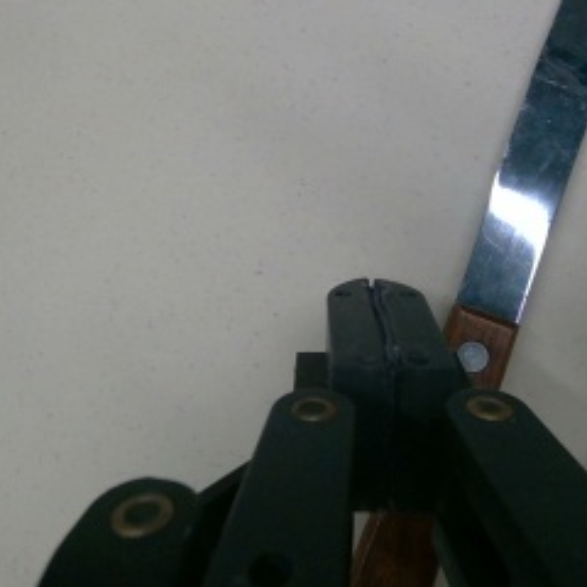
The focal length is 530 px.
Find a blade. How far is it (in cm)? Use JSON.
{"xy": [571, 72], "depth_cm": 11.6}
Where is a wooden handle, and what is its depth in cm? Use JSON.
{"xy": [473, 326], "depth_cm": 9.5}
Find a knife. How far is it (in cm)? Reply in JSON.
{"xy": [395, 558], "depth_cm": 9.2}
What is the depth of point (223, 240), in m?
0.123
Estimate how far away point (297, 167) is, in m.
0.123
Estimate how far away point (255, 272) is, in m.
0.121
